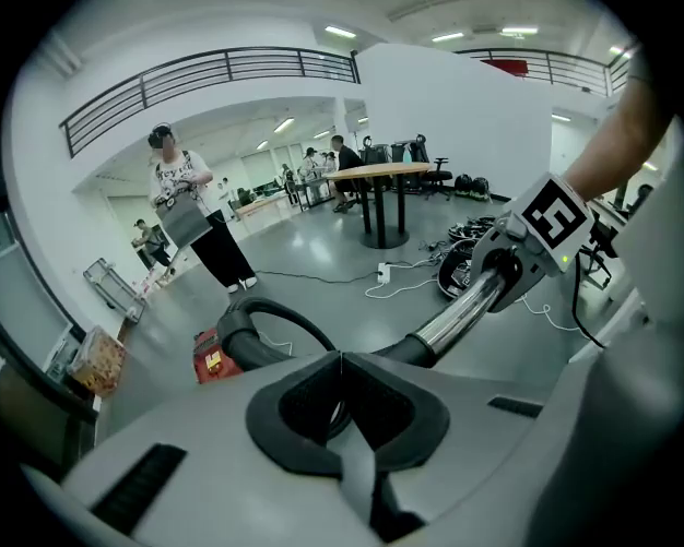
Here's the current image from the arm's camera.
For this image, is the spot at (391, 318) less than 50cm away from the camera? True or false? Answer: false
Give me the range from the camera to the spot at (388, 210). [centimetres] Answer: 252.4cm.
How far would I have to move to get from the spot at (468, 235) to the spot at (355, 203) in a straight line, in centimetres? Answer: It's about 208.7cm.
